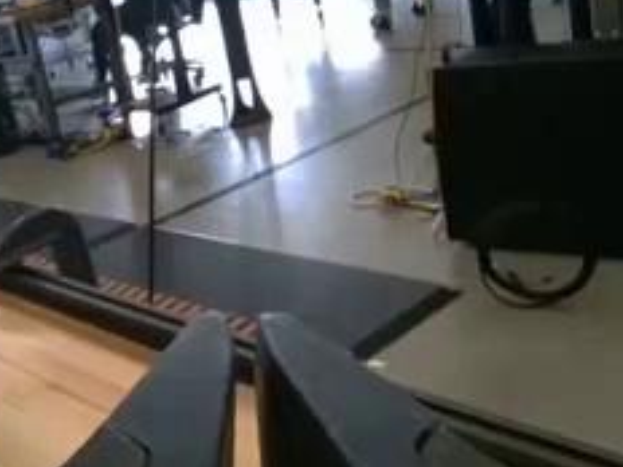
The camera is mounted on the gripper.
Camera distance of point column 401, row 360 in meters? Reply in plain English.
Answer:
About 2.20 meters.
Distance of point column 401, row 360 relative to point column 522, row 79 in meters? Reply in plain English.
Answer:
Estimated: 0.83 meters.
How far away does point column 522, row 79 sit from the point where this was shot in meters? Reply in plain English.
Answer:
I'd say 2.42 meters.
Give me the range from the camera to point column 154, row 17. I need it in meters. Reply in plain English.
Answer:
4.44 meters.
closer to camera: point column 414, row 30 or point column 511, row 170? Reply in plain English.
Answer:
That would be point column 511, row 170.
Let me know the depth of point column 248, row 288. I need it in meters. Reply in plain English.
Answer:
Its depth is about 2.77 meters.
